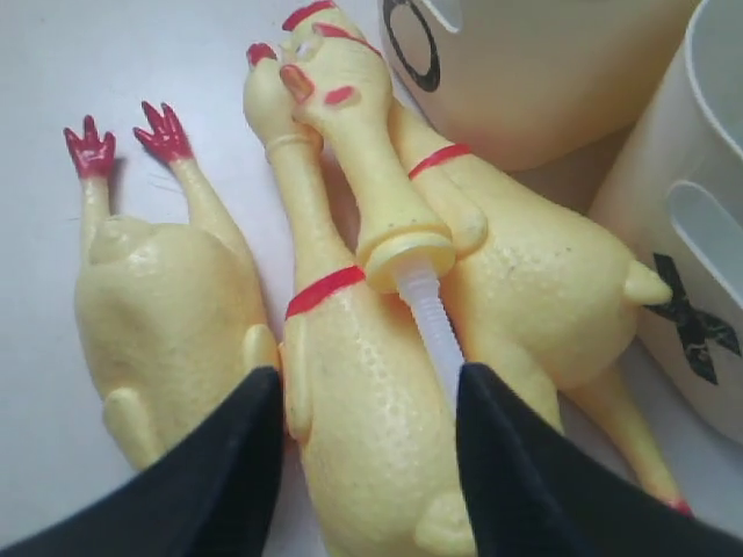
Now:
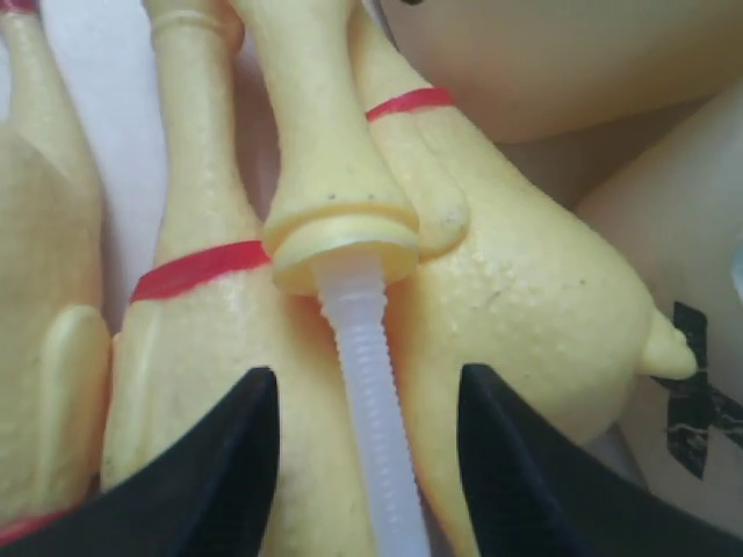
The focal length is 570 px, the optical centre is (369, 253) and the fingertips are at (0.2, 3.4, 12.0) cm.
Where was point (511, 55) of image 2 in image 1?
[503, 110]
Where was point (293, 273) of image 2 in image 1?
[377, 275]
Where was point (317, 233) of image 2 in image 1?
[386, 248]
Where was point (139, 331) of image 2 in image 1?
[294, 333]
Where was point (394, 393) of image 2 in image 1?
[451, 334]
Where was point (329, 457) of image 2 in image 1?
[422, 386]
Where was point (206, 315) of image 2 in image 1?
[332, 315]
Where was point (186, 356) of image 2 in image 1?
[325, 341]
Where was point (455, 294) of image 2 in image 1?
[487, 273]
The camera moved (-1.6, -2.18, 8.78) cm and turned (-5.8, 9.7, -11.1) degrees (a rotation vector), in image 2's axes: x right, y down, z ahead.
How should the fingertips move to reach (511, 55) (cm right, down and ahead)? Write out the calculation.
Match in image 1: (503, 110)
Lens distortion: small
With the camera's turn undone = (503, 110) rotated by (5.8, -9.7, 11.1) degrees = (437, 72)
Shift in x = 437 - 511 = -74 px
Pixels from centre = 437 - 369 = 68 px
Depth = (focal length * move right - pixels from centre * move ahead) / shift = (570 * (-1.6) - 68 * 8.78) / (-74) = (-912 - 597.04) / (-74) = -1509.04 / (-74) = 20.4 cm
Right of the camera = (x - centre x) * depth / focal length = (511 - 369) * 20.4 / 570 = 5.1 cm
Down from the camera = (y - centre y) * depth / focal length = (55 - 253) * 20.4 / 570 = -7.1 cm
Offset = (right, down, depth) - fingertips = (5.1, -7.1, 20.4) - (0.2, 3.4, 12.0) = (4.9, -10.5, 8.4) cm
Between the fingers? no
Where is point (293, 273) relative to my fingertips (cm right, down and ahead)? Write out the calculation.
Match in image 1: (377, 275)
Lens distortion: small
With the camera's turn undone = (377, 275) rotated by (5.8, -9.7, 11.1) degrees = (281, 209)
Shift in y = 209 - 273 = -64 px
Pixels from centre = 209 - 253 = -44 px
Depth = (focal length * move down - pixels from centre * move ahead) / shift = (570 * (-2.18) - (-44) * 8.78) / (-64) = (-1242.6 - (-386.32)) / (-64) = -856.28 / (-64) = 13.4 cm
Right of the camera = (x - centre x) * depth / focal length = (293 - 369) * 13.4 / 570 = -1.8 cm
Down from the camera = (y - centre y) * depth / focal length = (273 - 253) * 13.4 / 570 = 0.5 cm
Offset = (right, down, depth) - fingertips = (-1.8, 0.5, 13.4) - (0.2, 3.4, 12.0) = (-2.0, -2.9, 1.4) cm
Between the fingers? no
